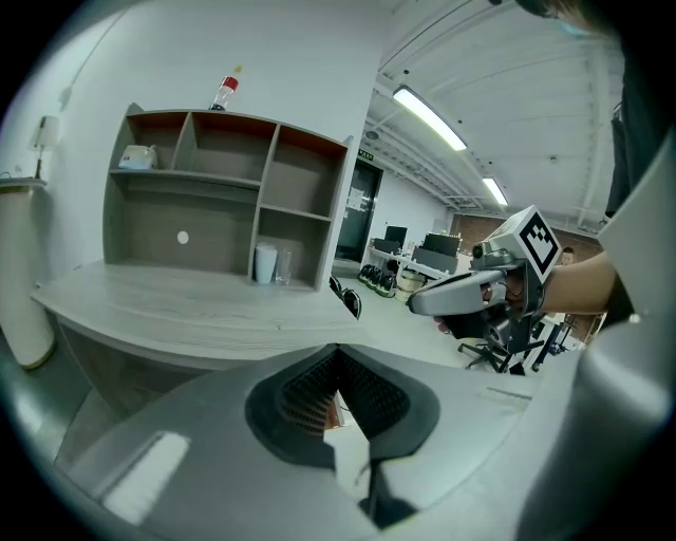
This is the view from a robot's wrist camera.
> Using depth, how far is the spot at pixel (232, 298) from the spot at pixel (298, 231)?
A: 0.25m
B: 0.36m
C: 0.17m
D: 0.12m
B
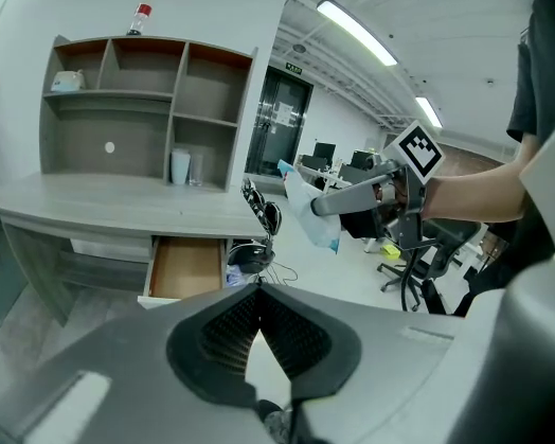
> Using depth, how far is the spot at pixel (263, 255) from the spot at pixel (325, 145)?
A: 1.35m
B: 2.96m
B
